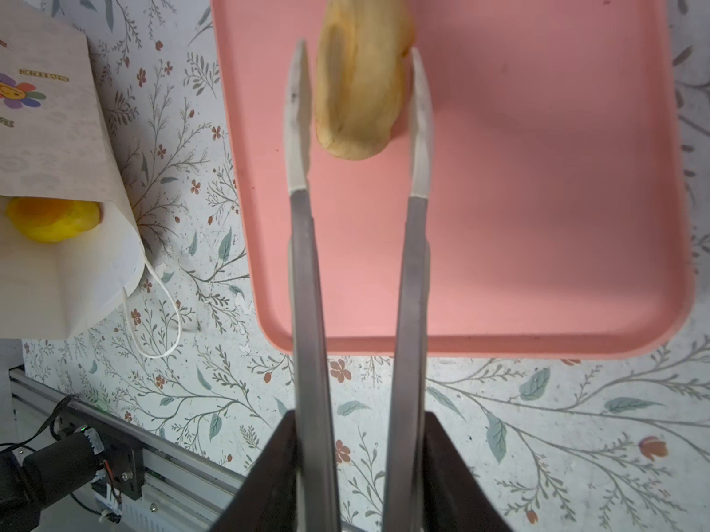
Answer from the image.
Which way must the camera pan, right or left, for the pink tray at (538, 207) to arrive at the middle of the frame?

right

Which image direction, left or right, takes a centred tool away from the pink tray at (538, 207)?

left

